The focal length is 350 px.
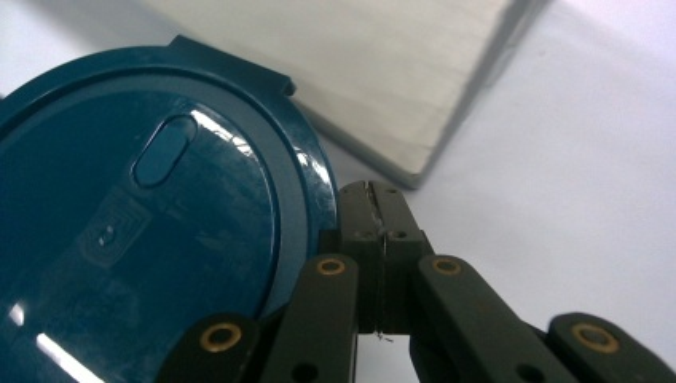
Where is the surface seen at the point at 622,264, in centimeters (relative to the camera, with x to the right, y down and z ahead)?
(13.8, 3.5, 16.6)

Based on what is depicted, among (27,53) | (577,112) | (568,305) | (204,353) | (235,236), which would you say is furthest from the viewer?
(27,53)

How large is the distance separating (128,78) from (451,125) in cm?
14.2

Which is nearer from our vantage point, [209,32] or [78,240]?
[78,240]

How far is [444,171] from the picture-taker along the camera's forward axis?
18.4 centimetres

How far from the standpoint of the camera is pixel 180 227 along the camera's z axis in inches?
3.67

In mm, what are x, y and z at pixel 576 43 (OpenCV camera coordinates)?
(140, -86, 201)

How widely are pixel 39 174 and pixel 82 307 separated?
1.63 inches

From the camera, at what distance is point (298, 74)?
18.9cm

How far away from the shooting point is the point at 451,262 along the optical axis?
0.243 ft

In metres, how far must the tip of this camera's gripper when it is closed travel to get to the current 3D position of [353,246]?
0.033

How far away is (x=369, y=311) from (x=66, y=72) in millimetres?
118

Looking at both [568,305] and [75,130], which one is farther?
[568,305]

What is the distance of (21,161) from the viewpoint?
10.2 cm

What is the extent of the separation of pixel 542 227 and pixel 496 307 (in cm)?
13.7

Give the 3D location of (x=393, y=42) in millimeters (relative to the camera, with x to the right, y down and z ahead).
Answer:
(31, -82, 191)

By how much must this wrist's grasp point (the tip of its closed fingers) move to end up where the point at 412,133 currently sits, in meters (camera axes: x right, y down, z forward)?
(0.029, -0.036, 0.062)

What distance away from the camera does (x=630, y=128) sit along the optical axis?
0.185 m

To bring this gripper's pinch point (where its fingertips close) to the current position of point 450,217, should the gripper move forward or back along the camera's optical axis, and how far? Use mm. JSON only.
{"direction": "forward", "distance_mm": 64}

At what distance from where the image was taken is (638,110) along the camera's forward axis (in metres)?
0.187

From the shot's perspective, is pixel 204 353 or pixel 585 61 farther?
pixel 585 61

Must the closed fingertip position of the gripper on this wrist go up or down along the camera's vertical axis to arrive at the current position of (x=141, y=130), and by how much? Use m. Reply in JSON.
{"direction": "up", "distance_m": 0.025}

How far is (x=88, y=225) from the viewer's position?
0.309 feet

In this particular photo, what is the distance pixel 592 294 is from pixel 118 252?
0.195m

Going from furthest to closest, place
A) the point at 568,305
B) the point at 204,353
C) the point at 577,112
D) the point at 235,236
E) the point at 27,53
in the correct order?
the point at 27,53 → the point at 577,112 → the point at 568,305 → the point at 235,236 → the point at 204,353

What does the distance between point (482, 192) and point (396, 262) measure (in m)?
0.119

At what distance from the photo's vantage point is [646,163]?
0.587ft
